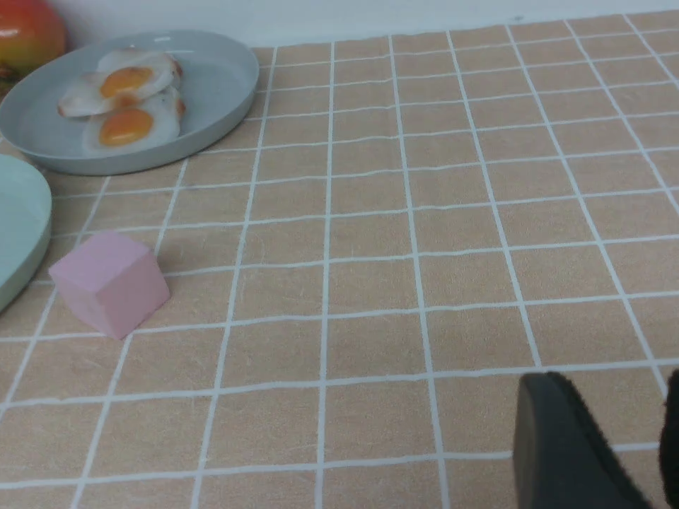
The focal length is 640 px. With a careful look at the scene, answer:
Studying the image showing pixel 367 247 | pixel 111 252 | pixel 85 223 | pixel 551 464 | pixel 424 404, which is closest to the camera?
pixel 551 464

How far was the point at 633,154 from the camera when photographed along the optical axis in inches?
15.37

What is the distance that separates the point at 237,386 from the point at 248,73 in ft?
0.946

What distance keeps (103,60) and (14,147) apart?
0.134 m

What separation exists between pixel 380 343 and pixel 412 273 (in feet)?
0.163

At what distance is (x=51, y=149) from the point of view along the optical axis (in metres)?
0.451

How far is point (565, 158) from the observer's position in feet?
1.292

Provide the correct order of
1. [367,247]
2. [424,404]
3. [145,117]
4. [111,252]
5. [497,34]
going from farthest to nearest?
[497,34], [145,117], [367,247], [111,252], [424,404]

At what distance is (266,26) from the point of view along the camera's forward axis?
1.815 feet

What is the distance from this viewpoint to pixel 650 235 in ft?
1.099

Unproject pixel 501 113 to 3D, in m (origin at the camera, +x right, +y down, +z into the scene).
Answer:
(0.111, -0.097, 0.440)

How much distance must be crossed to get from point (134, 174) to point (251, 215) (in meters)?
0.100

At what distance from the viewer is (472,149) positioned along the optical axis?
412mm

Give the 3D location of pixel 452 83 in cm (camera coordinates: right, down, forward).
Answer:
(8.4, -12.8, 48.1)

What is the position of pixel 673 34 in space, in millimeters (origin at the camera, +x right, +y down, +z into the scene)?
(261, -172, 500)

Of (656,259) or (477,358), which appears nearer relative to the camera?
(477,358)

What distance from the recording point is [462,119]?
44.1cm

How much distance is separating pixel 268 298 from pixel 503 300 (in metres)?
0.118

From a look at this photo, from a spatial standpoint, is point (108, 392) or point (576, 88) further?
point (576, 88)

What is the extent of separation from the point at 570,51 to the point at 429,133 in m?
0.155

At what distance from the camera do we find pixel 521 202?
0.367 m

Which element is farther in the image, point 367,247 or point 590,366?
point 367,247

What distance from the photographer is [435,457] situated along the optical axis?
0.829ft
